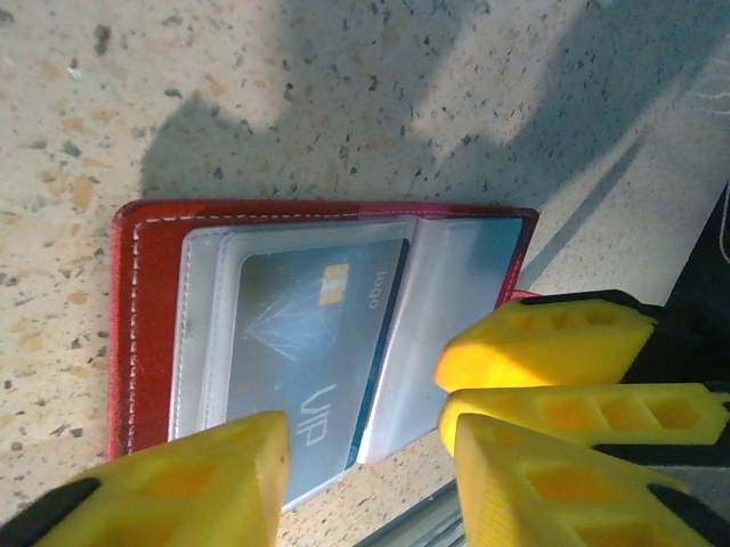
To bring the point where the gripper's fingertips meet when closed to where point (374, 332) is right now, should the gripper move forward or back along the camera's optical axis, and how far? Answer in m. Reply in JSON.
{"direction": "forward", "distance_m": 0.041}

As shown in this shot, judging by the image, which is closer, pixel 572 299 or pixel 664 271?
pixel 572 299

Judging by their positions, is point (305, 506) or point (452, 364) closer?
point (452, 364)

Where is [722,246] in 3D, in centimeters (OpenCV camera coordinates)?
(46.3, -3.4, 56.8)

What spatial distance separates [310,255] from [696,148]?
38.3 cm

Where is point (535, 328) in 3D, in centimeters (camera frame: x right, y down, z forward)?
(5.4, 1.8, 14.1)

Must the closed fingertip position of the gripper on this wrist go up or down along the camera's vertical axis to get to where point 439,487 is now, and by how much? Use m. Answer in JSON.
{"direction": "down", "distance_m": 0.092}

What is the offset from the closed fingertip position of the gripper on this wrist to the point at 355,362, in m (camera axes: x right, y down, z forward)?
(-0.004, -0.007, 0.041)

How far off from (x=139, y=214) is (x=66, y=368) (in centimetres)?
3.5

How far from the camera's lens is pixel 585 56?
0.17 metres

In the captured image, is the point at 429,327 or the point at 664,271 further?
the point at 664,271

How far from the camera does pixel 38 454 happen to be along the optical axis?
0.09 m

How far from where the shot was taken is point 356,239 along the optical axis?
0.373 ft

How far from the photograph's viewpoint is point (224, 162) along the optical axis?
0.09 meters

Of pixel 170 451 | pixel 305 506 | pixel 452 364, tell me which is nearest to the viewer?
pixel 170 451

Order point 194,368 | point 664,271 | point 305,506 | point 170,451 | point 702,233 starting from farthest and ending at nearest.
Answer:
1. point 702,233
2. point 664,271
3. point 305,506
4. point 194,368
5. point 170,451

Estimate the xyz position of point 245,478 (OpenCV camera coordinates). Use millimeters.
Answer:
(-18, 30, 65)

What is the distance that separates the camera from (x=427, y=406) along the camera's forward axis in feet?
0.59

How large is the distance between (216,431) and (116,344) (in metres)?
0.03

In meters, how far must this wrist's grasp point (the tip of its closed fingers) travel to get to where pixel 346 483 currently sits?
0.10

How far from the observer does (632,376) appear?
136 mm

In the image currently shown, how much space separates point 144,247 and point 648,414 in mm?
114

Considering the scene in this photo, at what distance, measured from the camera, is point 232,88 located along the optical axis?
0.279ft

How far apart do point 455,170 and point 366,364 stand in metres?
0.07

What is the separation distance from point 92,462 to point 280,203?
2.78 inches

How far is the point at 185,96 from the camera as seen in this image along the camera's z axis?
3.15 inches

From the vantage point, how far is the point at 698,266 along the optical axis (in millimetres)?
591
